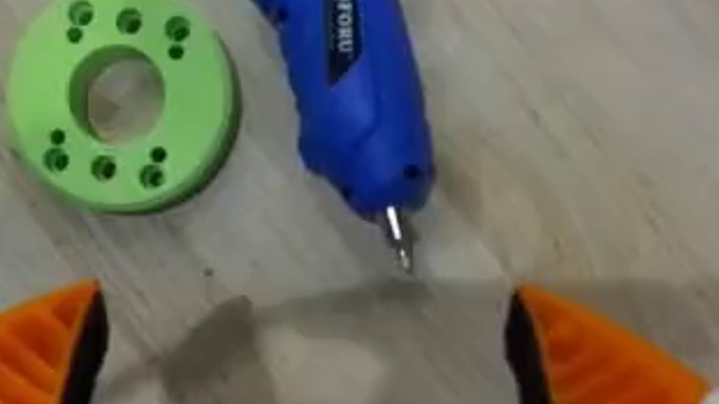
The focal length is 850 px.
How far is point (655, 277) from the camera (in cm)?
33.5
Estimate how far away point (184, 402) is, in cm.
34.5
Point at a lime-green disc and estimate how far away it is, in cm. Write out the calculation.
Location: (117, 22)
Endpoints: (8, 99), (235, 99)
Apparent size = 235 - 8 = 227 px
True size: about 8.8 cm
Depth = focal length * true size / apparent size = 850 * 8.8 / 227 = 33.0 cm
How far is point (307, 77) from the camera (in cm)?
30.4
